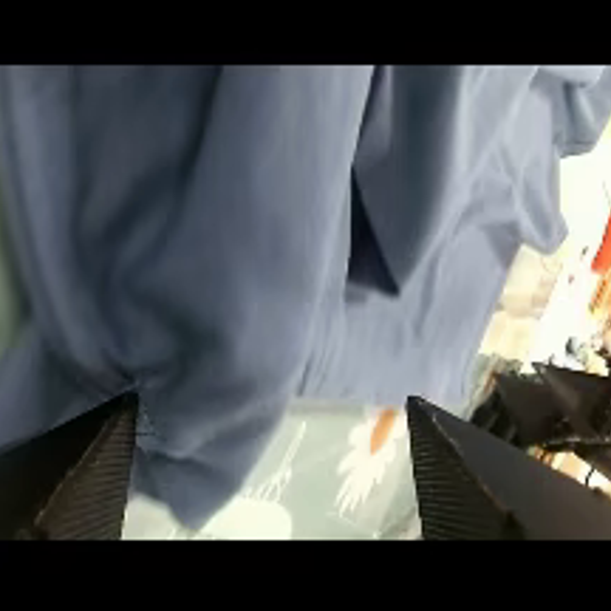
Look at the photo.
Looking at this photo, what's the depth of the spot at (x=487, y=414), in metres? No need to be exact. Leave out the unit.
0.73

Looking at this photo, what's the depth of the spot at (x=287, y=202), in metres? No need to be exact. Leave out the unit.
0.17

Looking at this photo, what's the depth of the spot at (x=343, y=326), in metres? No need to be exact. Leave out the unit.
0.32

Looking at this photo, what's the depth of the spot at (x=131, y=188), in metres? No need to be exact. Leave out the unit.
0.17

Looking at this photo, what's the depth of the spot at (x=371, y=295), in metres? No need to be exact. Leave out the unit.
0.34

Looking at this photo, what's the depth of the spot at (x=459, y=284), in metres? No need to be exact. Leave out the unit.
0.47

